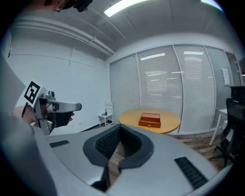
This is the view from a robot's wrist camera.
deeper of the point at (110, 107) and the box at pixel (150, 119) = The point at (110, 107).
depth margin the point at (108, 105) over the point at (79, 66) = 2.5 feet.
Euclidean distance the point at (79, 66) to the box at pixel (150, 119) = 7.3 feet.
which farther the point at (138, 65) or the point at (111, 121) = The point at (111, 121).
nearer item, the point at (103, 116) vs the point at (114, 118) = The point at (103, 116).
